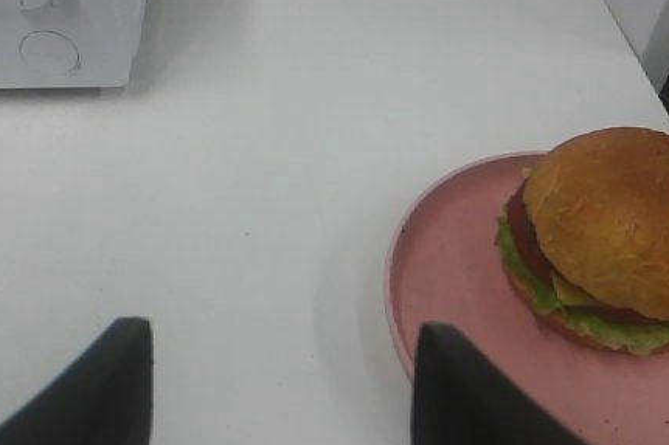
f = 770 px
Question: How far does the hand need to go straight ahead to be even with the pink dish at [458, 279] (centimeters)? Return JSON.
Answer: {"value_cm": 26.3}

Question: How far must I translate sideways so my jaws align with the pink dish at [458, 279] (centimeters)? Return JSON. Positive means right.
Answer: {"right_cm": 9.6}

